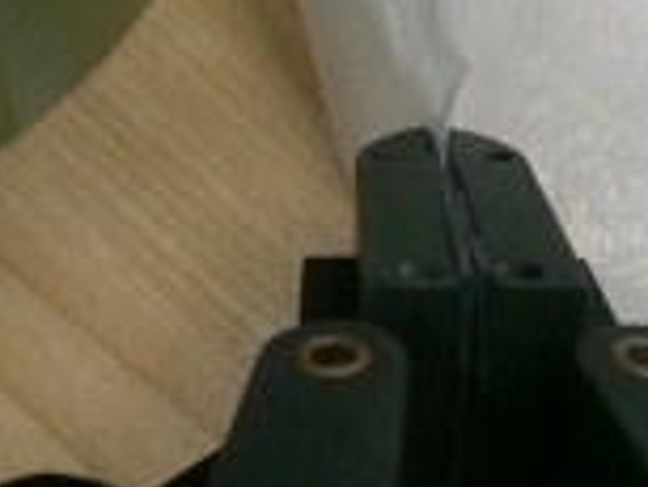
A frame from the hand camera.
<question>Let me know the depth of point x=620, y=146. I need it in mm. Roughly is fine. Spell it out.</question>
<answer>One hundred twenty-eight millimetres.</answer>
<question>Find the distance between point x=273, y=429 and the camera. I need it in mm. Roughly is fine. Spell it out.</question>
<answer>Sixty-four millimetres.</answer>
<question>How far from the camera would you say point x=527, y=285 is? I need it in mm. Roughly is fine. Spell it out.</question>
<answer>Seventy-seven millimetres.</answer>
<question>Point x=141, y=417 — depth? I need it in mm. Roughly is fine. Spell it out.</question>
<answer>One hundred eight millimetres.</answer>
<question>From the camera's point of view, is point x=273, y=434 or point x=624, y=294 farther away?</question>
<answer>Point x=624, y=294.</answer>
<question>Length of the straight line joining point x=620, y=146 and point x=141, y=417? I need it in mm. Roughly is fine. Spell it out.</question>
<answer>Seventy-four millimetres.</answer>
